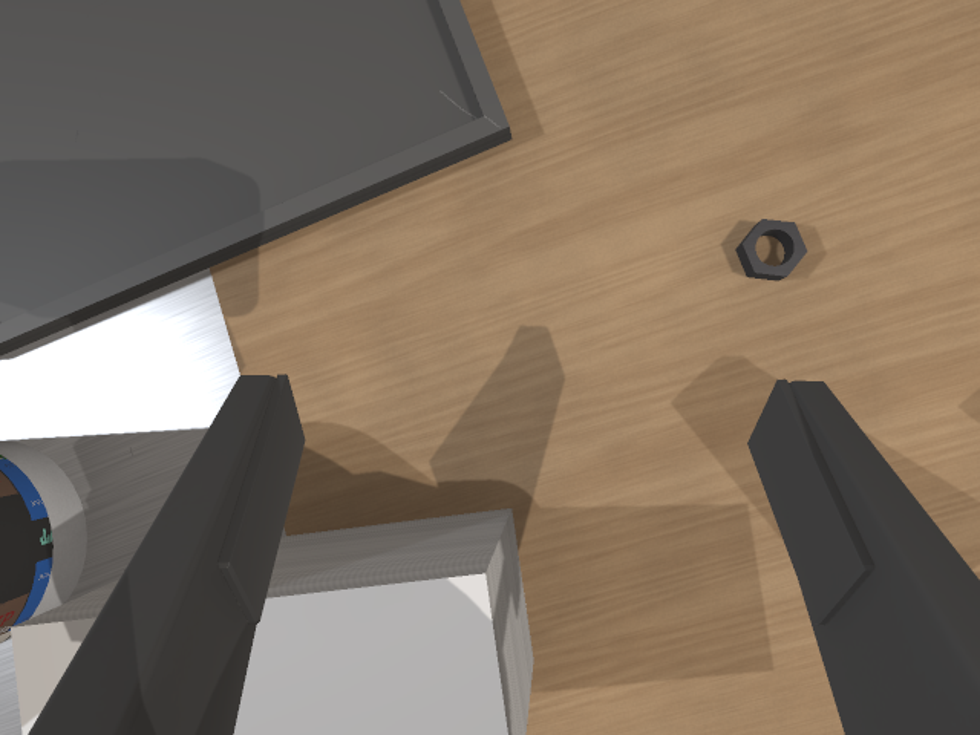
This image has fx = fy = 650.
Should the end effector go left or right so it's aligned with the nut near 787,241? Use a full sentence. Relative to the end effector, the nut near 787,241 falls on the right.
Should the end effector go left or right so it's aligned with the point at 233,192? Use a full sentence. Relative to the end effector, the point at 233,192 falls on the left.
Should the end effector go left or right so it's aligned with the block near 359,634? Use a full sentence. Relative to the end effector, the block near 359,634 falls on the left.
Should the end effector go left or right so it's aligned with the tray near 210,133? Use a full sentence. Relative to the end effector, the tray near 210,133 falls on the left.
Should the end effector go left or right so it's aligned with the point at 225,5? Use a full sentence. Relative to the end effector, the point at 225,5 falls on the left.
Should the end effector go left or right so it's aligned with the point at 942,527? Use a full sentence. Relative to the end effector, the point at 942,527 falls on the right.
